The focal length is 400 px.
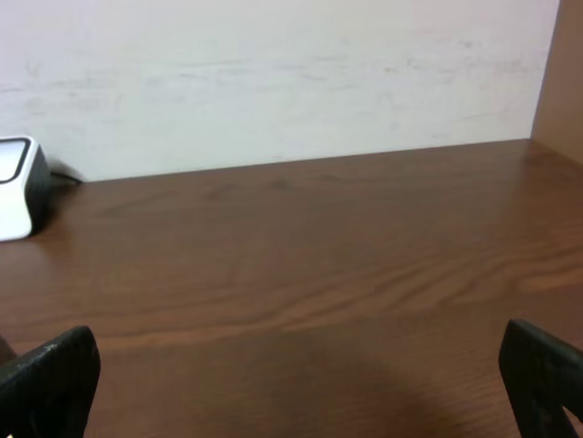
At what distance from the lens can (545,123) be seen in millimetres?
638

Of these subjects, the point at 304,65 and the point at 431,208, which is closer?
the point at 431,208

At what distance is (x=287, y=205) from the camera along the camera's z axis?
19.80 inches

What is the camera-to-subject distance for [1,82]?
502 mm

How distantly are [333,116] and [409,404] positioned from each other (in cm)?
44.0

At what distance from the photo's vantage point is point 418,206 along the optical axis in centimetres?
49.0

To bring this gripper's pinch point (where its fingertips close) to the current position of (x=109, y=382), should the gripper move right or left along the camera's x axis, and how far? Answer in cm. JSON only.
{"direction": "left", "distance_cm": 13.2}

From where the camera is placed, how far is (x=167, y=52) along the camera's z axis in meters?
0.518

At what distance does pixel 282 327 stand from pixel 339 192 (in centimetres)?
24.9

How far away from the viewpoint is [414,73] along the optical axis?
590 millimetres

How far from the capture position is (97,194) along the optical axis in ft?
1.801

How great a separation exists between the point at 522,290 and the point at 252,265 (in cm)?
25.4

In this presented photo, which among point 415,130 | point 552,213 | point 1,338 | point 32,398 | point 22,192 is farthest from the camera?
point 415,130

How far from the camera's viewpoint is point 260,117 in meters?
0.583

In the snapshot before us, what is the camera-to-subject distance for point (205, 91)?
55.1 cm

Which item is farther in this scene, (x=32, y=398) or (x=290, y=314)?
(x=290, y=314)

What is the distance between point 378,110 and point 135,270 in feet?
1.384

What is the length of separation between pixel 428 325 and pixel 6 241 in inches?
18.26

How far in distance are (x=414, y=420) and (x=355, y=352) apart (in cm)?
6.4

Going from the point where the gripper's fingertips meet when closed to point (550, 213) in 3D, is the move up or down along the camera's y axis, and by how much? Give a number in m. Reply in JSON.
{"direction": "up", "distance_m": 0.041}

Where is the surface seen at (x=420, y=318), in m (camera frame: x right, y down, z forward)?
(0.108, 0.083, 0.329)

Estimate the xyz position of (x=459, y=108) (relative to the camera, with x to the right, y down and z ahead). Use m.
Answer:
(0.271, -0.177, 0.630)

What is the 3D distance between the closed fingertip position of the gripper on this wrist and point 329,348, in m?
0.222

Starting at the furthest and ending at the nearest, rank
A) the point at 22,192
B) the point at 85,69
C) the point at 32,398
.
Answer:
the point at 85,69, the point at 22,192, the point at 32,398

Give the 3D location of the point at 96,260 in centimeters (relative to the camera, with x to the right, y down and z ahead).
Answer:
(-20.5, 4.4, 41.3)

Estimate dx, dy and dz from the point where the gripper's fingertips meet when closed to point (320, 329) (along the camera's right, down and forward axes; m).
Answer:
(0.023, 0.055, 0.227)

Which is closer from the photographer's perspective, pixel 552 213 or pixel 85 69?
pixel 552 213
